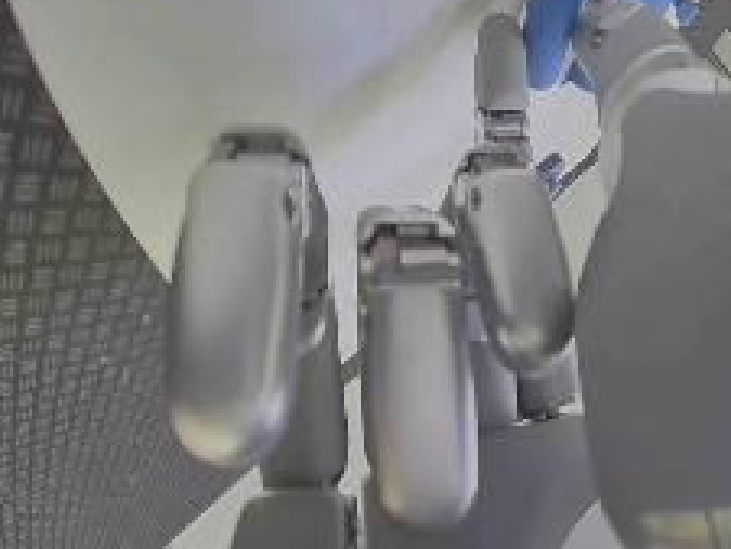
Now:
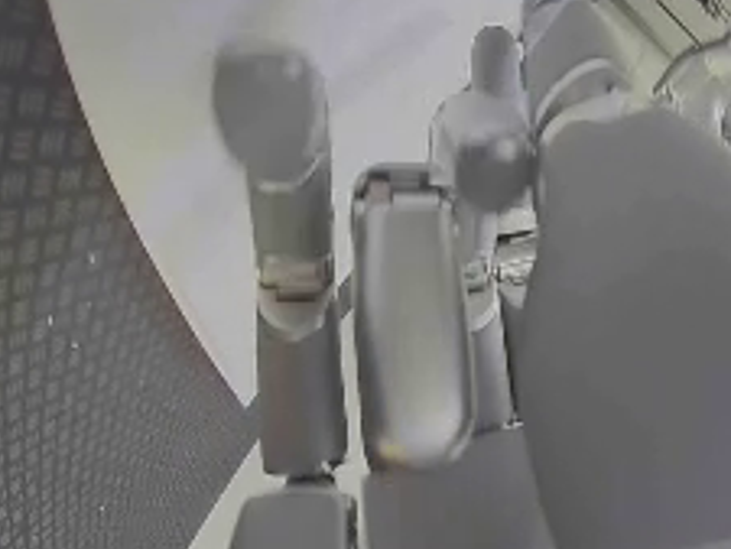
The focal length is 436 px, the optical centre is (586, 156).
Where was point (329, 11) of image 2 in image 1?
[384, 131]
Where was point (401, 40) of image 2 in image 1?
[467, 140]
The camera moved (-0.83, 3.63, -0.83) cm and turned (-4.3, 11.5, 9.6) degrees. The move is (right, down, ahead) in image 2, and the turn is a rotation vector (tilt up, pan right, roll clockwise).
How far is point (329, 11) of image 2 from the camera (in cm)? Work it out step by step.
Match in image 1: (384, 131)
Lens distortion: too large to triangulate
Depth by eye: about 12.9 cm
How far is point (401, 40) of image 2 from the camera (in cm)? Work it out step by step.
Match in image 1: (467, 140)
Lens distortion: too large to triangulate
Depth by eye: about 19.3 cm
